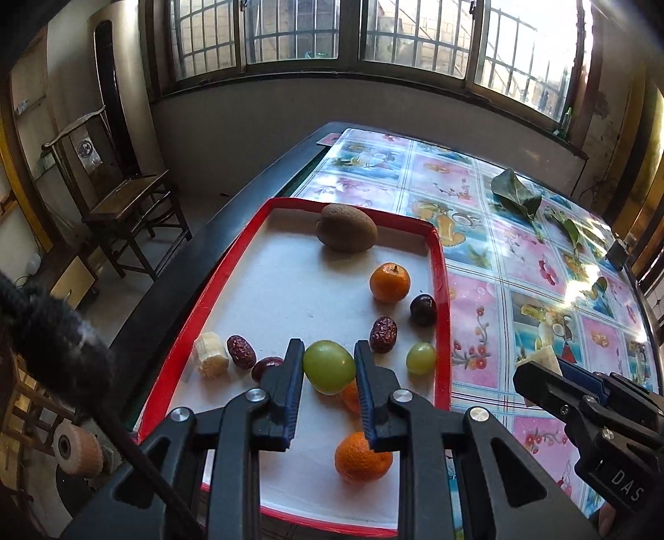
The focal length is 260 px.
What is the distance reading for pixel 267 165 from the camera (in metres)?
1.41

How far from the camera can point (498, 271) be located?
10.44 inches

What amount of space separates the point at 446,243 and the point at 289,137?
4.127 ft

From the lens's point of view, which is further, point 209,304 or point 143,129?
point 143,129

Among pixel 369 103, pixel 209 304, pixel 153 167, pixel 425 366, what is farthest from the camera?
pixel 153 167

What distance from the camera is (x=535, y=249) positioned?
298 millimetres

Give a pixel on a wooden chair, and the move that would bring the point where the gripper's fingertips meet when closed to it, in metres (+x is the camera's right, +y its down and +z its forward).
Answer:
[125,204], offset (-0.942, -0.388, 0.732)

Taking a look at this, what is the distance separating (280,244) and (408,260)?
141mm

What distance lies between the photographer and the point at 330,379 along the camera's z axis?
0.358 ft

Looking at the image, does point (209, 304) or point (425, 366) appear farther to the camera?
point (209, 304)

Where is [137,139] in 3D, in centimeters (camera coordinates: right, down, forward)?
(-118.7, -87.7, 106.9)

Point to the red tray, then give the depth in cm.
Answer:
(441, 266), 22.8 cm

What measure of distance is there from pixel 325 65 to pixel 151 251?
1.49 m

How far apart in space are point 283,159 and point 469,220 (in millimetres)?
332

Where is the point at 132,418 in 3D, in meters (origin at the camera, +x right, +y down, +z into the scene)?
(-0.170, 0.119, 0.146)

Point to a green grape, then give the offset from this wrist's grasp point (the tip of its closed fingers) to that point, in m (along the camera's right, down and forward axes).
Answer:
(329,366), offset (0.000, 0.003, -0.021)

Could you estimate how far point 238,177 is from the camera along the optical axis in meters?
1.52

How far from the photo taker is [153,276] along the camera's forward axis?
43.79 inches

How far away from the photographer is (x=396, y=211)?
13.07 inches

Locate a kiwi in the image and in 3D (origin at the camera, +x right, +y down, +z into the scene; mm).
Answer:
[347,227], at (18, -52, 248)

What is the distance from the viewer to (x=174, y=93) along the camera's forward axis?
1.08 metres
